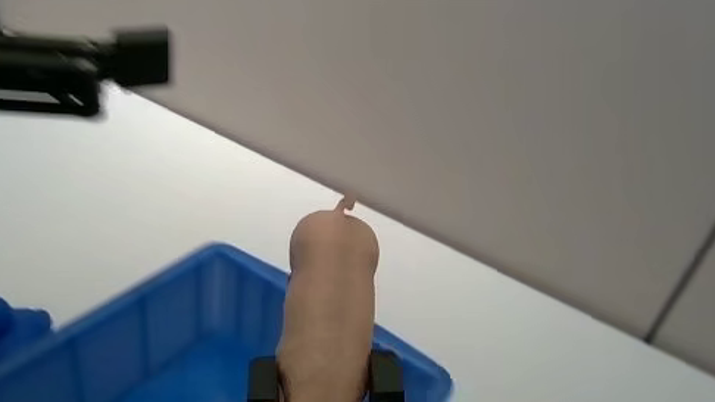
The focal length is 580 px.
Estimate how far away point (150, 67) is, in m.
0.189
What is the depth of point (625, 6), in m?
0.397
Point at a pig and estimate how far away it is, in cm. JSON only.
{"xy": [324, 351], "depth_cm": 16.4}
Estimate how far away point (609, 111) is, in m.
0.429
